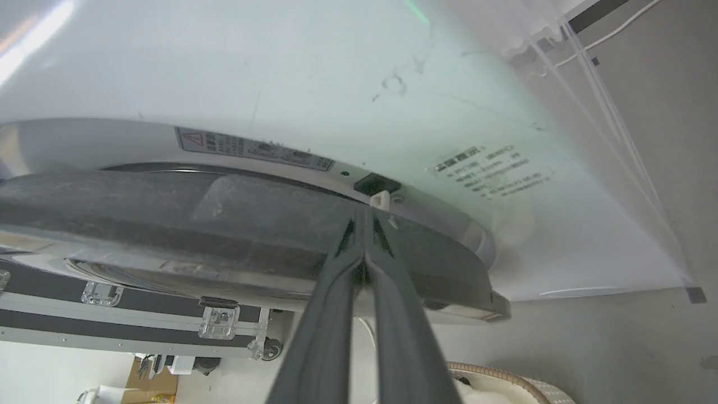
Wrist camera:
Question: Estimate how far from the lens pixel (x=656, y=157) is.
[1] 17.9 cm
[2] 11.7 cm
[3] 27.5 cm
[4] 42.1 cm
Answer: [4]

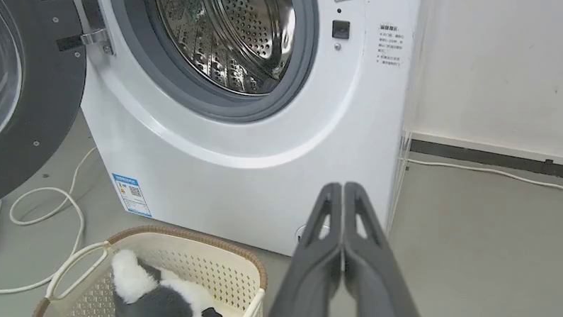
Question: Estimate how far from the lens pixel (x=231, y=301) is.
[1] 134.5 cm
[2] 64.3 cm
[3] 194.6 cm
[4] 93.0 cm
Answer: [2]

